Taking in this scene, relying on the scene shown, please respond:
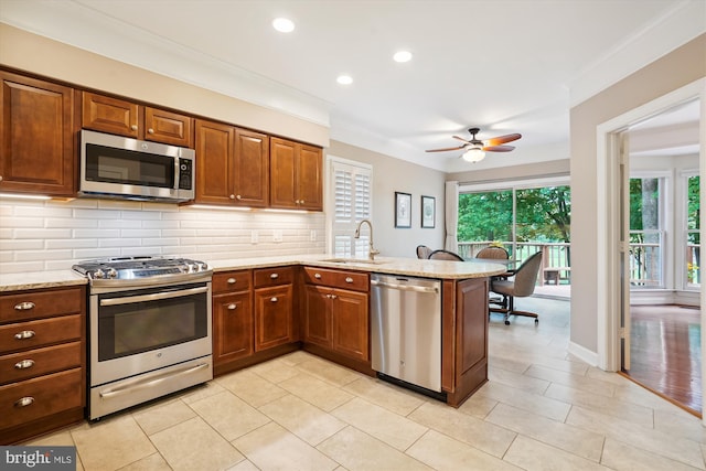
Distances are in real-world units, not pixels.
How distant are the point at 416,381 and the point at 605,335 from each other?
5.86 ft

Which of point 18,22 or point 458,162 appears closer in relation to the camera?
point 18,22

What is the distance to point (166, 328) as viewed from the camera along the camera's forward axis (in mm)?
2365

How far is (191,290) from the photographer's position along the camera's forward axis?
2463 mm

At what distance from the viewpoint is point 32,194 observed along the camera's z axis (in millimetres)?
2182

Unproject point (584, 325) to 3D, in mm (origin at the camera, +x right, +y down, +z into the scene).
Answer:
(2174, 851, 3164)

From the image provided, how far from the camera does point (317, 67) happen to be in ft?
10.2

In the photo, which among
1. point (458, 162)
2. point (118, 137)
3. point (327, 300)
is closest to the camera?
point (118, 137)

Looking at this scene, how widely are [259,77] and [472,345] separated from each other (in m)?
3.05

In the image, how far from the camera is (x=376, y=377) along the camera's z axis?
2.73m

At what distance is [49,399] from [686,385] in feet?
14.3

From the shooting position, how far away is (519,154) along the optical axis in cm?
614

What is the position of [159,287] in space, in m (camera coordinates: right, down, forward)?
(-1.32, 0.35, 2.29)

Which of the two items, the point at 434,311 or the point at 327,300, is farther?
the point at 327,300

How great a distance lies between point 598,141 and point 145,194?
3.80m

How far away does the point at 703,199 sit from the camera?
204cm

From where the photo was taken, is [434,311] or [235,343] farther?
[235,343]

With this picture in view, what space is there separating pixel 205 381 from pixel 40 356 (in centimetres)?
102

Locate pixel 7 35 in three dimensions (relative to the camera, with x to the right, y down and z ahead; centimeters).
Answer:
(-211, -122, 205)

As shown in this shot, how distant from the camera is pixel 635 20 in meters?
2.37

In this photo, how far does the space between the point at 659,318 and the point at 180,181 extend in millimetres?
6264

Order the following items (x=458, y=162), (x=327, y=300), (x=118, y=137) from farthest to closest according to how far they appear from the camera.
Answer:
(x=458, y=162) > (x=327, y=300) > (x=118, y=137)

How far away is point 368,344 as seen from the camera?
272 centimetres
